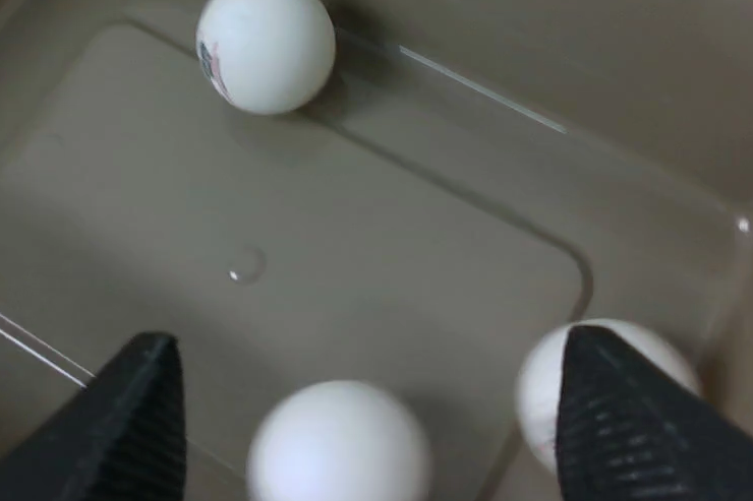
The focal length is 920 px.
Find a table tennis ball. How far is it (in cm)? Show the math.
Location: (264, 38)
Edges: (202, 68), (330, 20)
Span in pixels = sqrt((330 - 202)^2 + (68 - 20)^2) = 137 px
True span: about 3.9 cm
Depth = focal length * true span / span in pixels = 920 * 3.9 / 137 = 26.2 cm
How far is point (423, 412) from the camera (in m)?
0.24
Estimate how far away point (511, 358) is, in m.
0.25
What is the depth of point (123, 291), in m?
0.27
